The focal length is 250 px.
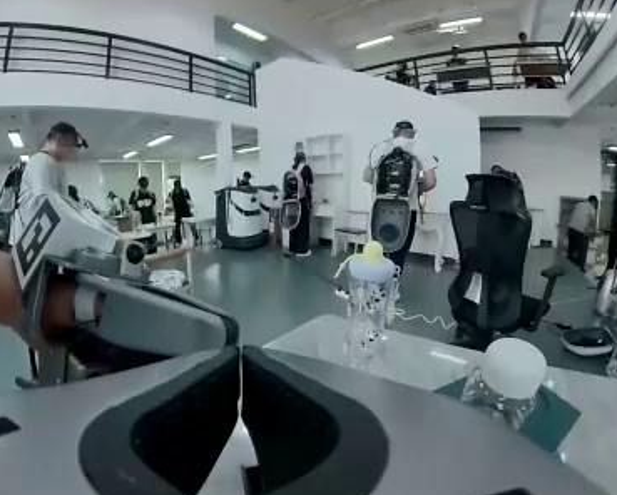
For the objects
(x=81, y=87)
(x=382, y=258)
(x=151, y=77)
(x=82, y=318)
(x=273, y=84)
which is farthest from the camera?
(x=273, y=84)

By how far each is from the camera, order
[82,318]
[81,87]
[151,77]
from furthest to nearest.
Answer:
1. [151,77]
2. [81,87]
3. [82,318]

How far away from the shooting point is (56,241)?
113mm

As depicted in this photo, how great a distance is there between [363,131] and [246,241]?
233.0 cm

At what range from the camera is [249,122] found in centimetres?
407.0

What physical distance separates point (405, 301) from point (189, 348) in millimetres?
2630

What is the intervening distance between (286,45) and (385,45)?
223.9cm

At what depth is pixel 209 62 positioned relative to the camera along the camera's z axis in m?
3.476

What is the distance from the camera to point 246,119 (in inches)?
157.74

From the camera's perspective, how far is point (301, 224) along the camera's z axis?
11.762 feet

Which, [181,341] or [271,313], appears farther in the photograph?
[271,313]

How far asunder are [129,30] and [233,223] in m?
3.506

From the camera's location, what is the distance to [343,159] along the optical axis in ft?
11.559

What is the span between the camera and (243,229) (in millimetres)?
3667

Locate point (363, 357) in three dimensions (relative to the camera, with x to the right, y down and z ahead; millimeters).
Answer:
(114, 216, 499)

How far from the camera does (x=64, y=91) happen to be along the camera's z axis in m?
1.885

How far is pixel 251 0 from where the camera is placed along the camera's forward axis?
145.11 inches

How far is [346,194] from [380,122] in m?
1.095

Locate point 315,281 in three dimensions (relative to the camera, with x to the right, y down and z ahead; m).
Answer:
(0.076, 0.369, 2.772)

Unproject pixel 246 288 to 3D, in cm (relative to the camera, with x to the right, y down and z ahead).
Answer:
(-62.3, 43.1, 254.5)

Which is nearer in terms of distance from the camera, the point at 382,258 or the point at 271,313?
the point at 382,258

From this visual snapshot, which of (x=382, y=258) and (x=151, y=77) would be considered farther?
(x=151, y=77)

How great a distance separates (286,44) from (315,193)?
11.976ft
